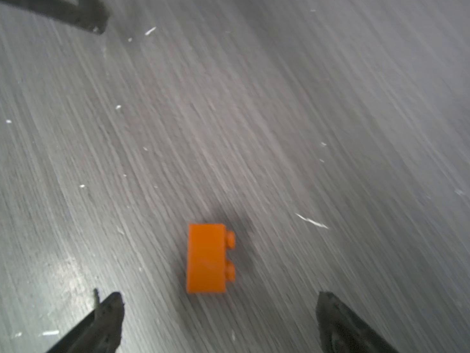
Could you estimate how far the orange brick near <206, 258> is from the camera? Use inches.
4.2 in

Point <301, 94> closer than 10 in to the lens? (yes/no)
yes

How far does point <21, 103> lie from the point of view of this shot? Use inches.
5.9 in

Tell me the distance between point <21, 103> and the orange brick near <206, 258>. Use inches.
6.6 in

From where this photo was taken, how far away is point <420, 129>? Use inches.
7.0 in

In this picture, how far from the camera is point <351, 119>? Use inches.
6.8 in

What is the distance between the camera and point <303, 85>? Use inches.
6.9 in

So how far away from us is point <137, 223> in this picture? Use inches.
5.4 in

